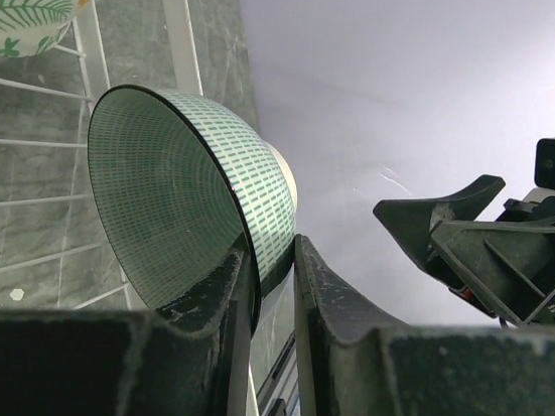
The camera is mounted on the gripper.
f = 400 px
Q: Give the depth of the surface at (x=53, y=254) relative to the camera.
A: Looks like 23.4 cm.
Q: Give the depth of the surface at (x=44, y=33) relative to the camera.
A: Looks like 17.3 cm.
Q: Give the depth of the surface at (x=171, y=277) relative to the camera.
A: Looks like 19.0 cm.
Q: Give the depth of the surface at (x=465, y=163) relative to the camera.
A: Looks like 62.2 cm.
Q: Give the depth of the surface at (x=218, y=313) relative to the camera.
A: Looks like 8.0 cm.
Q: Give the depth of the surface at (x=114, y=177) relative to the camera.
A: Looks like 18.4 cm.
